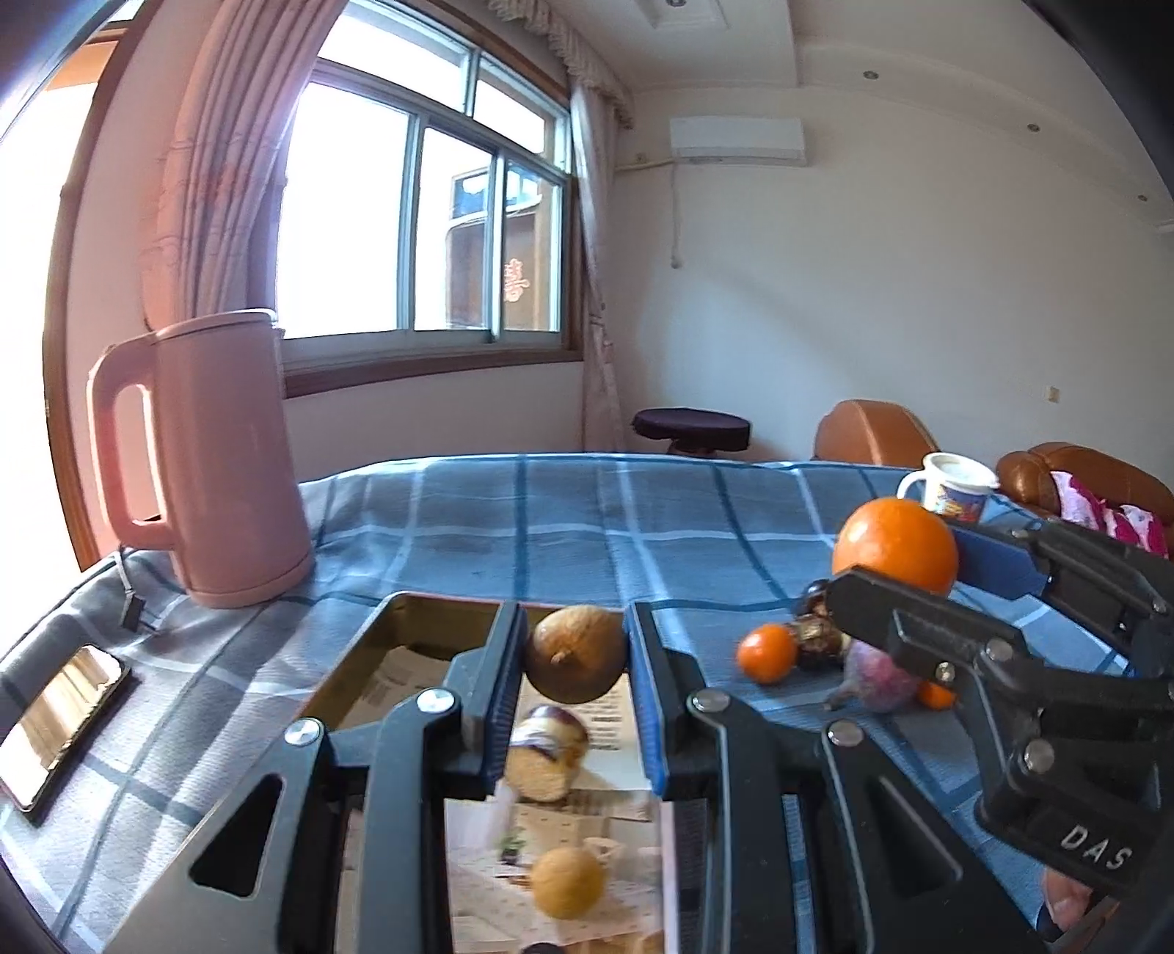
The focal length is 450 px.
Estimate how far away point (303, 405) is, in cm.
100.0
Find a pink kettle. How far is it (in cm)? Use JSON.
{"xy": [197, 461], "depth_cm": 24.8}
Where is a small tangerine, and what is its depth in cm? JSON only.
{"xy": [766, 653], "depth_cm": 22.6}
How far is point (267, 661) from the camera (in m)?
0.229
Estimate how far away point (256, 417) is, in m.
0.284
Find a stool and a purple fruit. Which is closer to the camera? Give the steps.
Stool: pixel (690, 429), depth ≈ 203.0 cm
Purple fruit: pixel (877, 679), depth ≈ 18.4 cm
Compare the depths: 18.4 < 203.0
Answer: purple fruit
